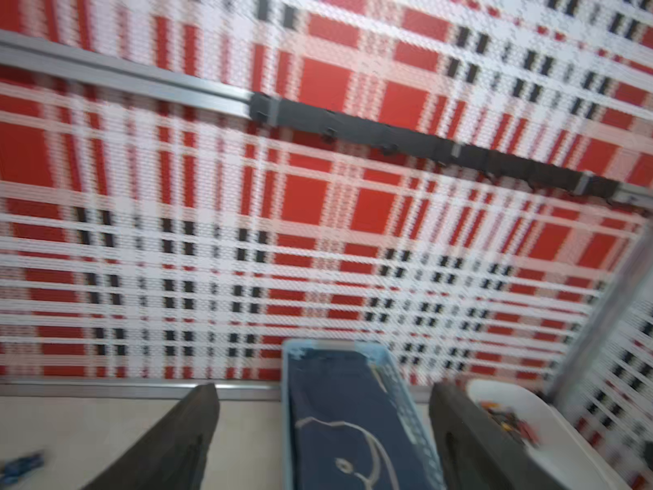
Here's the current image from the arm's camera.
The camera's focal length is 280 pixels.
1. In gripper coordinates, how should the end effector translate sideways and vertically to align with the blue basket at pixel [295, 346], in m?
Move 0.051 metres left and 0.309 metres down.
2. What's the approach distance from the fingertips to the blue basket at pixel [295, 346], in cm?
Around 31.8 centimetres forward.
